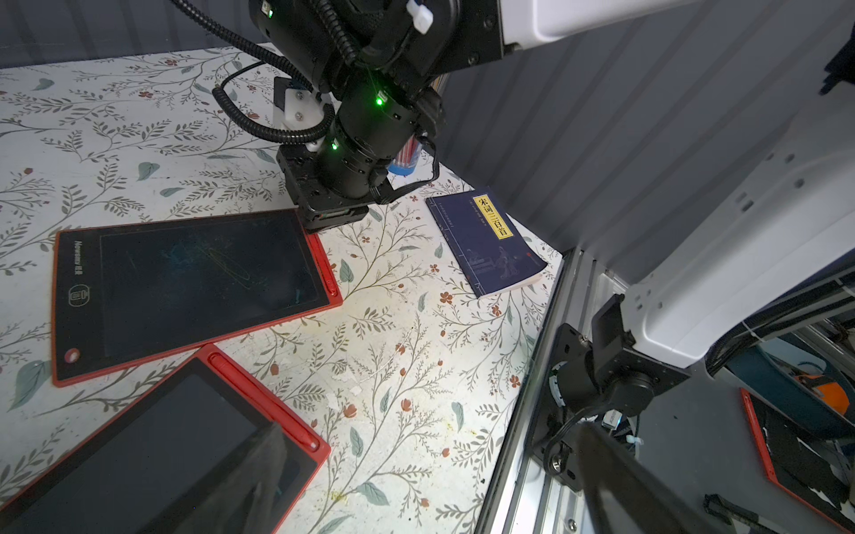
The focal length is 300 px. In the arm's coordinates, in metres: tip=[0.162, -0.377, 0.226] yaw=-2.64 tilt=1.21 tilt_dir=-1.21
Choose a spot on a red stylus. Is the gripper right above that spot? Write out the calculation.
Red stylus: pixel (326, 273)
Going straight down, the gripper lands at: (336, 501)
Offset right in the picture ≈ -0.053 m
Offset up in the picture ≈ 0.203 m
Picture right, in the arm's axes = (cos(yaw), sin(yaw)) = (cos(-2.64), sin(-2.64)) = (-0.877, -0.481)
Picture up, in the arm's axes = (-sin(yaw), cos(yaw)) = (0.481, -0.877)
Move = offset right * picture right + offset up * picture up = -0.053 * (-0.877, -0.481) + 0.203 * (0.481, -0.877) = (0.144, -0.153) m
New position = tip + move = (0.162, -0.377) + (0.144, -0.153) = (0.306, -0.530) m
Distance to move = sqrt(0.144^2 + (-0.153)^2) = 0.210 m
Lined up (within 0.02 m)? 0.210 >= 0.02, so no
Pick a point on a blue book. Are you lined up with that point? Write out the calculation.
Blue book: pixel (485, 240)
Going straight down, the gripper lands at: (336, 501)
Offset right in the picture ≈ 0.171 m
Offset up in the picture ≈ 0.322 m
Picture right, in the arm's axes = (cos(yaw), sin(yaw)) = (cos(-2.64), sin(-2.64)) = (-0.877, -0.481)
Picture up, in the arm's axes = (-sin(yaw), cos(yaw)) = (0.481, -0.877)
Move = offset right * picture right + offset up * picture up = 0.171 * (-0.877, -0.481) + 0.322 * (0.481, -0.877) = (0.005, -0.365) m
New position = tip + move = (0.162, -0.377) + (0.005, -0.365) = (0.167, -0.742) m
Distance to move = sqrt(0.005^2 + (-0.365)^2) = 0.365 m
Lined up (within 0.02 m)? 0.365 >= 0.02, so no
